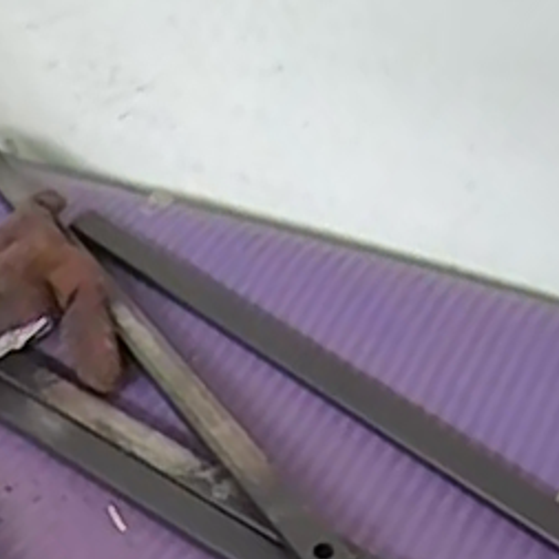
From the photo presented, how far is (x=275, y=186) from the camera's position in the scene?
863 millimetres

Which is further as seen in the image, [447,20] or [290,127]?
[290,127]

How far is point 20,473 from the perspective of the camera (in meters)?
0.635

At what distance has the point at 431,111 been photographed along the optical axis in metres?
0.761

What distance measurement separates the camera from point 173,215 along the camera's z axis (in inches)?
31.61

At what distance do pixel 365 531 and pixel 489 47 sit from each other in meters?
0.293

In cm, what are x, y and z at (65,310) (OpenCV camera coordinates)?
(-12.0, 1.8, 69.7)

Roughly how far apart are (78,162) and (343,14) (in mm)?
277

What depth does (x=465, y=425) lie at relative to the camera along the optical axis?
650 mm

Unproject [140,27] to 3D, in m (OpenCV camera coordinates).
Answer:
(-0.093, -0.169, 0.853)

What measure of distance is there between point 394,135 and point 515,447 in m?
0.241

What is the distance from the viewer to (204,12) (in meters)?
0.821

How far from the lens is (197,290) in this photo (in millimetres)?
736

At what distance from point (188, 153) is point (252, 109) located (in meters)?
0.067

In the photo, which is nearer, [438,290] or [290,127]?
[438,290]

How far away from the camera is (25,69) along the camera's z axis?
3.023ft

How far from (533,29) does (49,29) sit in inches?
14.12

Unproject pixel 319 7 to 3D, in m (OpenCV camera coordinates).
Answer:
(0.025, -0.166, 0.770)

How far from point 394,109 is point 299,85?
0.234 feet

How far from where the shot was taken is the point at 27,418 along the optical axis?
0.650 m
